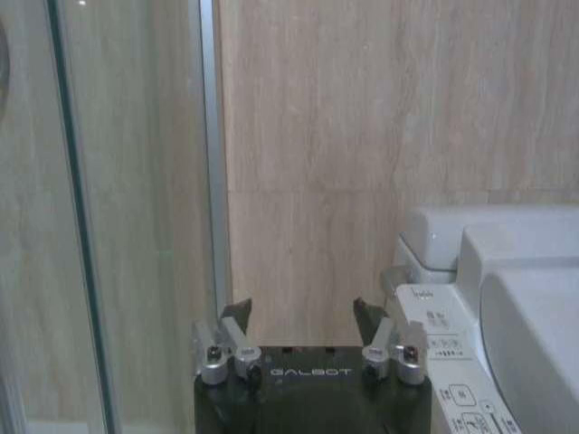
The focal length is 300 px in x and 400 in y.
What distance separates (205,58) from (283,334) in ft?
1.61

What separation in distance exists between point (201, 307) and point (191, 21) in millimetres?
437

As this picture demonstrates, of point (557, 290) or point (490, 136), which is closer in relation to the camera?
point (557, 290)

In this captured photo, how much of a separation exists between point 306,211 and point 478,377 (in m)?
0.40

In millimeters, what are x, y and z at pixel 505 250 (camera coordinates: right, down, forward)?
(285, 29, 389)

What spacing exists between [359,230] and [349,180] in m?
0.09

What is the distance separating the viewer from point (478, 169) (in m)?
0.62

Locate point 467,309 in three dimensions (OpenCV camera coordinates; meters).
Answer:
(0.251, 0.094, 0.417)

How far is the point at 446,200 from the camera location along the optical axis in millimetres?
638

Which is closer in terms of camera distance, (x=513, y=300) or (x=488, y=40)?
(x=513, y=300)

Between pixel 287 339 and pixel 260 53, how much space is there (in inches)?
19.47

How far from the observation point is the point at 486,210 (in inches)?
20.06

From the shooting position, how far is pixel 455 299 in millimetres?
440

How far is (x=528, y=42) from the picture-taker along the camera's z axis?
584 millimetres

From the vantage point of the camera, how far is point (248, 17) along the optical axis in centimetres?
61.4

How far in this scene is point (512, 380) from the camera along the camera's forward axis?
337mm

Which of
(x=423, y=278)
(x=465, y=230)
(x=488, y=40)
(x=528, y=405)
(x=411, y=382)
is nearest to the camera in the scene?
(x=411, y=382)

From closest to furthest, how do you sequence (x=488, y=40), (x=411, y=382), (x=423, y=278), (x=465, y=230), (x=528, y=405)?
(x=411, y=382), (x=528, y=405), (x=465, y=230), (x=423, y=278), (x=488, y=40)

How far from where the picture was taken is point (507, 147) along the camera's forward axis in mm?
610

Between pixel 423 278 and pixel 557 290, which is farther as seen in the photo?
pixel 423 278

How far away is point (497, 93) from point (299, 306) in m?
0.54

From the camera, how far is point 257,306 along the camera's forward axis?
2.318 feet

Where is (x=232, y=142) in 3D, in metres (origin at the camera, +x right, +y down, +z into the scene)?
(-0.129, -0.131, 0.651)
